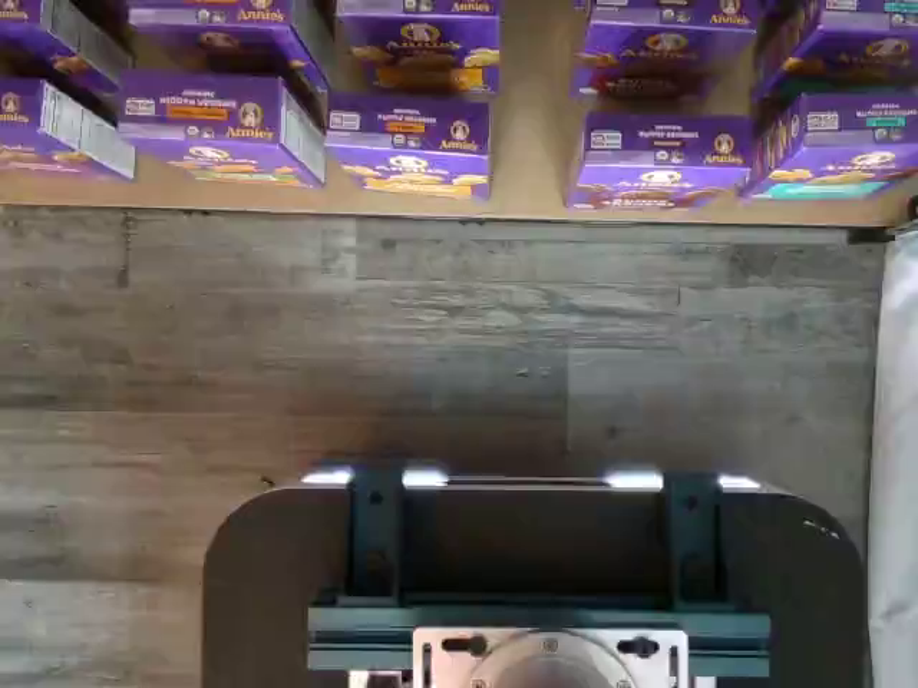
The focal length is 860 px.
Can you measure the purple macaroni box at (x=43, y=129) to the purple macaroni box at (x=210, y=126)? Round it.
15 cm

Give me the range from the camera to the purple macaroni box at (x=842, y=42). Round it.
75 cm

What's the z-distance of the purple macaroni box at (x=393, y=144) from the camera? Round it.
73 cm

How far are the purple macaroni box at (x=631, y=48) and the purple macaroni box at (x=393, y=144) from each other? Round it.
23 cm

